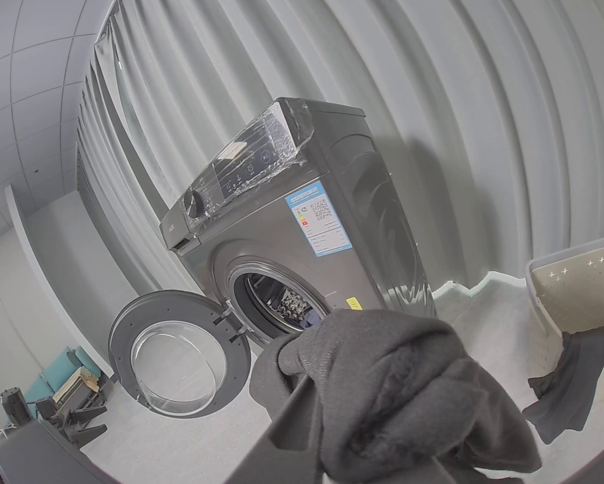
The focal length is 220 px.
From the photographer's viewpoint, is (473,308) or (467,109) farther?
(473,308)

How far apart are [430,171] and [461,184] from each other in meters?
0.125

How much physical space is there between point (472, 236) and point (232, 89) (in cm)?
122.3

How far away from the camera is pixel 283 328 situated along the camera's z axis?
2.241 ft

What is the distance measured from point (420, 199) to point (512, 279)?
0.559m

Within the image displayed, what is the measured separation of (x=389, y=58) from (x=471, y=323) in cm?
101.1

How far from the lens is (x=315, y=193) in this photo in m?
0.308

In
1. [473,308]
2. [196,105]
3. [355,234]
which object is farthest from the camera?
[196,105]

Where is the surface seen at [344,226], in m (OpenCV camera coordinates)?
(0.062, -0.024, 0.313)

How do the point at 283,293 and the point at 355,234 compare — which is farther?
the point at 283,293

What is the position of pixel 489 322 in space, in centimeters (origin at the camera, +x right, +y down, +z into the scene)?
(69.8, 30.1, 59.9)

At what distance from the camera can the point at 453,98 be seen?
1.857 feet

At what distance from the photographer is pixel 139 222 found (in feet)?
5.444

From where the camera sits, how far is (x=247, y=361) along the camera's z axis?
65.7 cm

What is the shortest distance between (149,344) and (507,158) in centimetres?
127.8

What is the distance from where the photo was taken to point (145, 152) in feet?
4.322

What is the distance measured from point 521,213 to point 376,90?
2.303 feet

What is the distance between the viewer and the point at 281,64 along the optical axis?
726 millimetres

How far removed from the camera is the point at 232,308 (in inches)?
25.83

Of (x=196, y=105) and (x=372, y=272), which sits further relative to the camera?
(x=196, y=105)

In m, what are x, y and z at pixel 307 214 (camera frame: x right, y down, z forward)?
(0.008, -0.042, 0.332)

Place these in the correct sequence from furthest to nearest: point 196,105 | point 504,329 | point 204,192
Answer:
point 196,105 → point 504,329 → point 204,192

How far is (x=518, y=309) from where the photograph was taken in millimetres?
549
